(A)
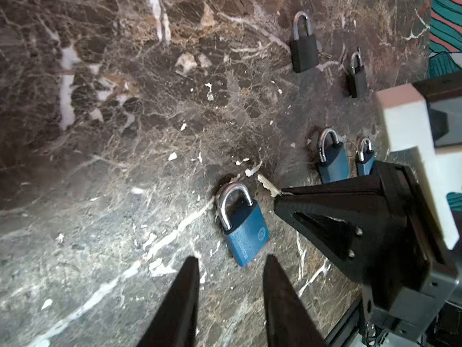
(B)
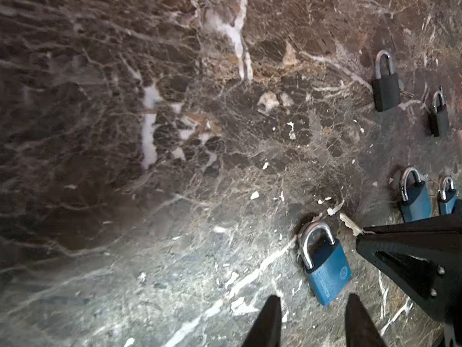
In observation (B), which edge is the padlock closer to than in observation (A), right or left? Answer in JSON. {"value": "right"}
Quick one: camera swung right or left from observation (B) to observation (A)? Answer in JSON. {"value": "right"}
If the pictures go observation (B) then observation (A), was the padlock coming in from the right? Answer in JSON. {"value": "yes"}
